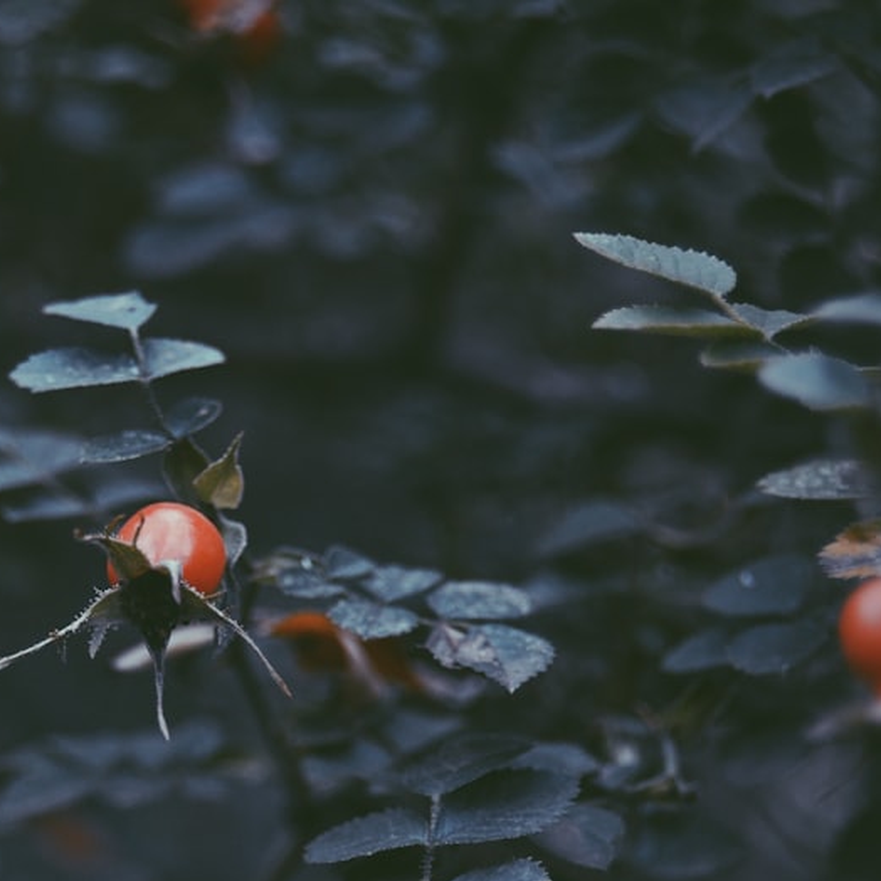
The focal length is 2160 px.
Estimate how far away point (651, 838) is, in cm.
37.7
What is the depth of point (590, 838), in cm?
34.3
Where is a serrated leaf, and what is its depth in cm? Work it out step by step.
Position in the image: (663, 261)
Edge pixels: (574, 236), (735, 283)
Span in pixels = √((735 − 574)² + (283 − 236)²) = 168 px
Actual span ≈ 2.6 cm
Depth = focal length × actual span ÷ span in pixels = 2160 × 2.6 ÷ 168 = 33.4 cm
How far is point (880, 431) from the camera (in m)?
0.295
